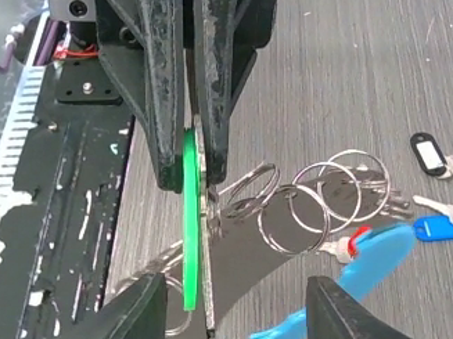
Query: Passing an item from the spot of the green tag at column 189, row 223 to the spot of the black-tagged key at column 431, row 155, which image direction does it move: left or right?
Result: right
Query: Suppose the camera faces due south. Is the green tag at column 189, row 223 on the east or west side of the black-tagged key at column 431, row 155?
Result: east
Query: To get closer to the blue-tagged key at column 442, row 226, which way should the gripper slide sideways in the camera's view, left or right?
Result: right
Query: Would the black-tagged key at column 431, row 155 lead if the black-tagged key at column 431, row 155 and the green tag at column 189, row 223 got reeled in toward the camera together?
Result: no
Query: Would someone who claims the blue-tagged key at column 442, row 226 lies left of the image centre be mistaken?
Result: yes
